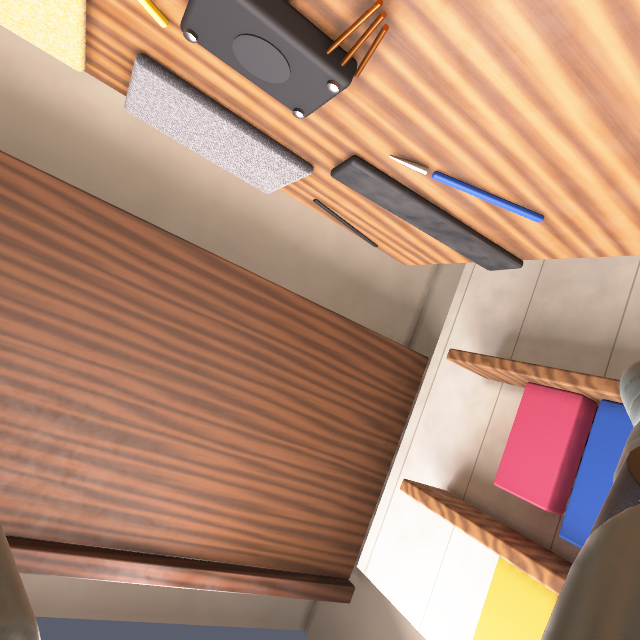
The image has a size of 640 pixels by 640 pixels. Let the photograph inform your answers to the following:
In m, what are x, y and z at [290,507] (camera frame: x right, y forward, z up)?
(-0.113, 1.683, -0.719)

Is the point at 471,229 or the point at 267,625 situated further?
the point at 267,625

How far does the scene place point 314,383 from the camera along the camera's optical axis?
1689 millimetres

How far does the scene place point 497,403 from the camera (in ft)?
4.721

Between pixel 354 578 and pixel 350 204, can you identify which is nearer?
pixel 350 204

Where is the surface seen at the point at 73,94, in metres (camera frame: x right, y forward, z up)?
(-0.864, 1.539, 0.790)

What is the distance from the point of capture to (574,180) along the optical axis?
0.552 metres

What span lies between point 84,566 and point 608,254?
5.112 feet

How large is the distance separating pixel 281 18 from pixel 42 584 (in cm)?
199.4

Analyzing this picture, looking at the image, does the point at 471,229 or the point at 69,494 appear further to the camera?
the point at 69,494

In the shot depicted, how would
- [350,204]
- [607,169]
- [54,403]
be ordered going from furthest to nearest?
[54,403] → [350,204] → [607,169]

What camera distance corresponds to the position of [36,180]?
1219mm

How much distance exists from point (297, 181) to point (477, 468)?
1071 millimetres

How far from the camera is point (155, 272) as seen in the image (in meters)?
1.385

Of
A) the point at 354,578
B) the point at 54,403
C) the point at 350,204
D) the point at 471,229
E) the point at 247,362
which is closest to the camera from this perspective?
the point at 471,229

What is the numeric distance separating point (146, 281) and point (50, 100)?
0.752 metres

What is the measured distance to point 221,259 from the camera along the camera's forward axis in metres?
1.480

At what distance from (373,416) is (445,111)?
1.469 metres

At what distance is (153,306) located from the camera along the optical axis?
1.390 m

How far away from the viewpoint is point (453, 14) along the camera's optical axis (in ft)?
1.290

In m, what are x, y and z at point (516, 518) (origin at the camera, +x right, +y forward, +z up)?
(0.558, 1.247, -0.564)

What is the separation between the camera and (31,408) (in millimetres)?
1257

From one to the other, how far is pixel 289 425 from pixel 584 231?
1238mm
